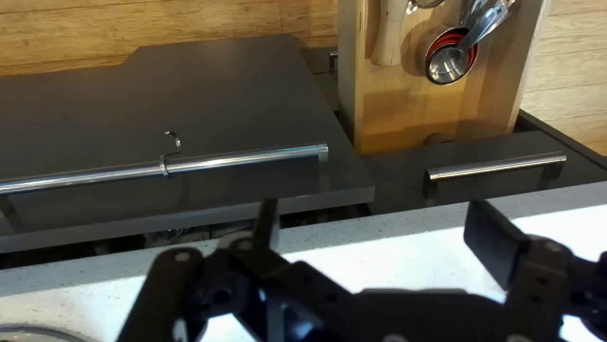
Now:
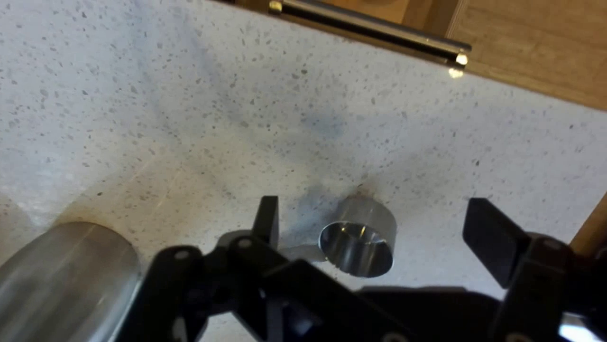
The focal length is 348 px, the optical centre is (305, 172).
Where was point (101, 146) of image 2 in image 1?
hidden
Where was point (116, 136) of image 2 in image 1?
hidden
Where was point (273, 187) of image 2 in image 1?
hidden
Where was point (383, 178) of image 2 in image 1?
hidden
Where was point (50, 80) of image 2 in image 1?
hidden
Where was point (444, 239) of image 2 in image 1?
hidden
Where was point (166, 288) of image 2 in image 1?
on the gripper
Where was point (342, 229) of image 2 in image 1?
hidden
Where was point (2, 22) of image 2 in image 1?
hidden
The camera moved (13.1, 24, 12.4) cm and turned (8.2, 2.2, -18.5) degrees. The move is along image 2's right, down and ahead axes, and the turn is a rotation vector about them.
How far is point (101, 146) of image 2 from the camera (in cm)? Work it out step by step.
Match in image 1: hidden, so can't triangulate
Depth ≈ 23.5 cm
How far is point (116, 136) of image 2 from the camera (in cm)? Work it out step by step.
Match in image 1: hidden, so can't triangulate
Depth ≈ 23.2 cm
